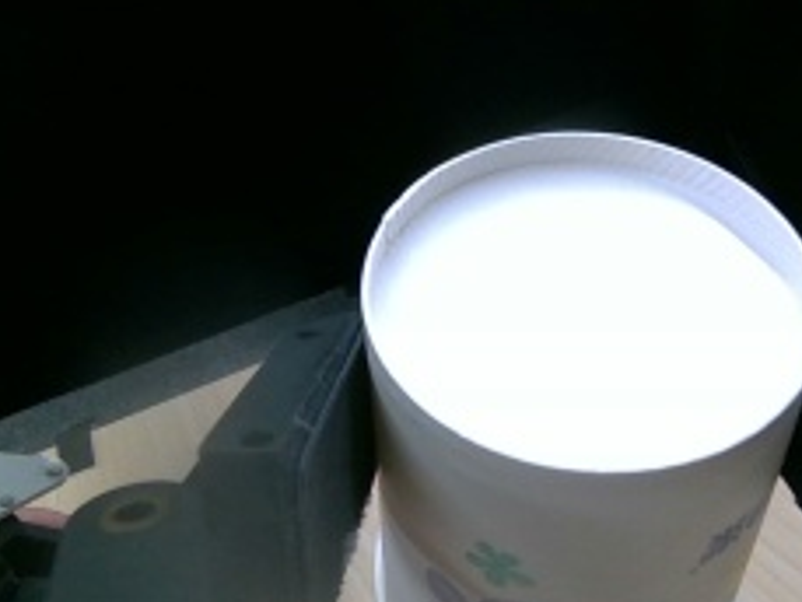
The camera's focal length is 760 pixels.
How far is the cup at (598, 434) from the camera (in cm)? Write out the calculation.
Real size: about 4.5 cm
Opposite edges: (379, 434), (789, 434)
Size in the image = 789 - 379 = 410 px
Distance from the camera = focal length * real size / size in the image = 760 * 4.5 / 410 = 8.3 cm
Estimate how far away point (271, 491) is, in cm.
6.9
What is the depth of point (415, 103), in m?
0.943
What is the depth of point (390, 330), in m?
0.084
